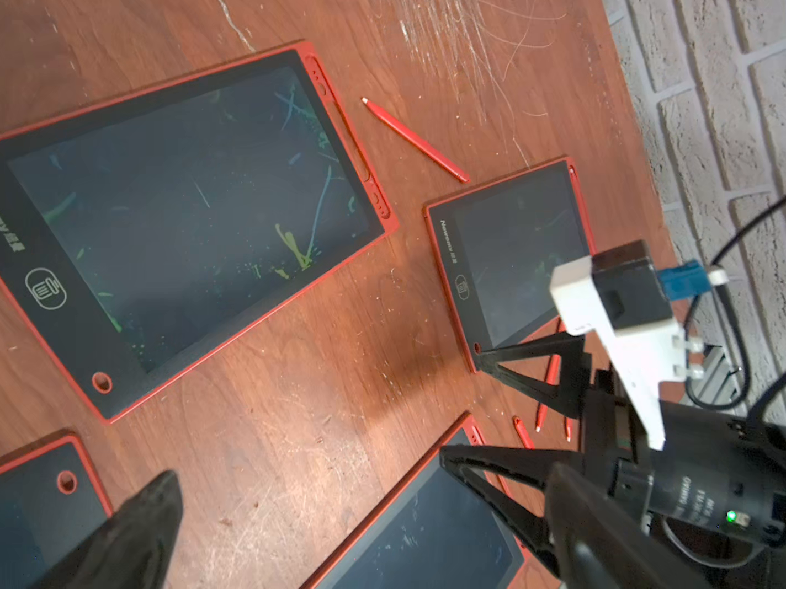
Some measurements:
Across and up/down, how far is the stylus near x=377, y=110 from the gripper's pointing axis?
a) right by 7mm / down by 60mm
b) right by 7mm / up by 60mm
b
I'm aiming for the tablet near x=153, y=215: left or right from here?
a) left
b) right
a
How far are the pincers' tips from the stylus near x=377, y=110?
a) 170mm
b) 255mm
b
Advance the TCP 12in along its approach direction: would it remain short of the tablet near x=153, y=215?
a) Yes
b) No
b
